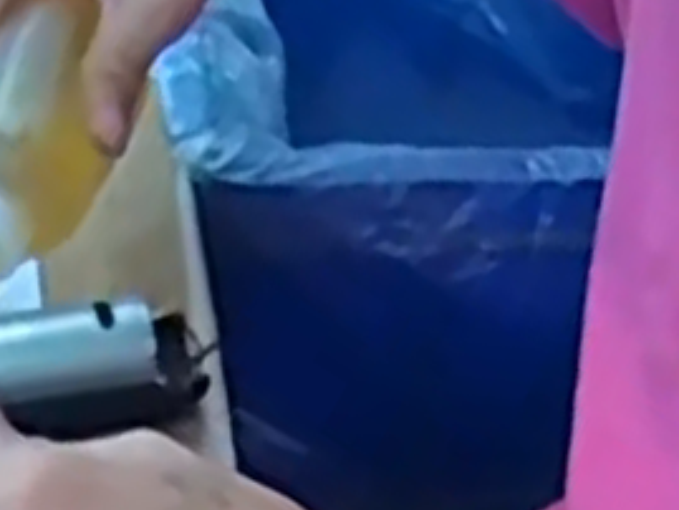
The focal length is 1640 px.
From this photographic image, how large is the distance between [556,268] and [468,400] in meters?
0.078

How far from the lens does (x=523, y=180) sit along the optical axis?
2.221 feet

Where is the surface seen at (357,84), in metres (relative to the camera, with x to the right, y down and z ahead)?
(0.012, -0.110, 1.060)

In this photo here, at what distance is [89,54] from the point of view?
1.874 feet

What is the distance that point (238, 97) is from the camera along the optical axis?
2.406ft

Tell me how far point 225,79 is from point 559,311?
0.598 ft

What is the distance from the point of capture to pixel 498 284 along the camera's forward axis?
695mm

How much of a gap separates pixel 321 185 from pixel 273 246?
0.108ft

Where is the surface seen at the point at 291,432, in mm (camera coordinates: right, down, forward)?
(-21, 79, 743)

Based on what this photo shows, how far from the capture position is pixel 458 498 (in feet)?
2.579

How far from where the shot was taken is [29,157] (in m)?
0.549

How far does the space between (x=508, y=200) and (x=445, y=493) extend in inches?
6.71

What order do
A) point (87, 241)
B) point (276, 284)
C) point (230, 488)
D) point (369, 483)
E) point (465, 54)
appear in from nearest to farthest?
point (230, 488)
point (87, 241)
point (276, 284)
point (369, 483)
point (465, 54)

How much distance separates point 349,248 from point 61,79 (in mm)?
161

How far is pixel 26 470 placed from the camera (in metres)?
0.417

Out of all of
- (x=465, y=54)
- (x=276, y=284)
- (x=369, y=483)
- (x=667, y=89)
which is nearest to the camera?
(x=667, y=89)

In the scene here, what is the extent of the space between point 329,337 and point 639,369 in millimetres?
178

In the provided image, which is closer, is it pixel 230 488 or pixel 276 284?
pixel 230 488

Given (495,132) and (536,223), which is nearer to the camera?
(536,223)

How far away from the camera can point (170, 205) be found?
0.667 m

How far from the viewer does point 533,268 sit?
0.704 metres

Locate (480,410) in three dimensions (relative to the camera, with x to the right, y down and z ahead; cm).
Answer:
(6.5, 7.0, 75.2)

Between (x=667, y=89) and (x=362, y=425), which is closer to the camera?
(x=667, y=89)
